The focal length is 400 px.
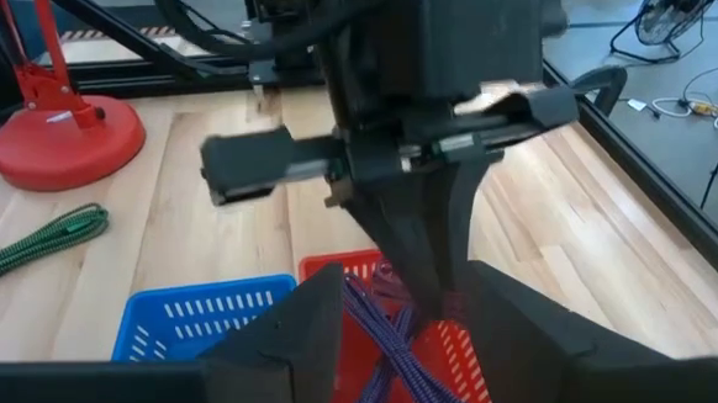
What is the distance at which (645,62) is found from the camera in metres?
2.457

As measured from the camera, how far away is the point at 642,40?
251.8cm

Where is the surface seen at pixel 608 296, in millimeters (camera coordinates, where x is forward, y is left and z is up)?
(341, -219, -83)

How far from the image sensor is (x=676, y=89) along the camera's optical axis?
87.65 inches

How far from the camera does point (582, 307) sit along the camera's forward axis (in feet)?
1.096

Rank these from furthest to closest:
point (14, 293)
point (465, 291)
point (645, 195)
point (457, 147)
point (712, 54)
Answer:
point (712, 54) → point (645, 195) → point (14, 293) → point (457, 147) → point (465, 291)

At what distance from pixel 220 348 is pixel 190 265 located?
0.326 m

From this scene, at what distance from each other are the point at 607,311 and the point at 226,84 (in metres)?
0.519

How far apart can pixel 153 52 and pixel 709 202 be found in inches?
80.28

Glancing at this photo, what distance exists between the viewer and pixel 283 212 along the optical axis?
404mm

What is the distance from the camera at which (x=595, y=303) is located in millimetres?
336

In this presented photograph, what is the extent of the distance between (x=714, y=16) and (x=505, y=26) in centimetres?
408.0

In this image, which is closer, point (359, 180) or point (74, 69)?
point (359, 180)

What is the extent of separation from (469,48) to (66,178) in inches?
17.46

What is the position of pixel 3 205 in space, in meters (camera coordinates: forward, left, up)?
(0.405, 0.356, -0.004)

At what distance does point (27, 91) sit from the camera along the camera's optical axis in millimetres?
407

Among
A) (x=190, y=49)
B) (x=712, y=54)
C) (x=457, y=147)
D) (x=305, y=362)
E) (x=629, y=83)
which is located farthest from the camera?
(x=712, y=54)

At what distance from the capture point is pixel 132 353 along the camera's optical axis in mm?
256

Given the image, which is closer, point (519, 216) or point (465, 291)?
point (465, 291)

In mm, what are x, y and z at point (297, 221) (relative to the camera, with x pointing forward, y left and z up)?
(397, 60, -20)

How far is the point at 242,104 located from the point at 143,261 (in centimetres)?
25.7

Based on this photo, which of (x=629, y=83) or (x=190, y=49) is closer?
(x=190, y=49)

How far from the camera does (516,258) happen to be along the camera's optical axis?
1.212 ft
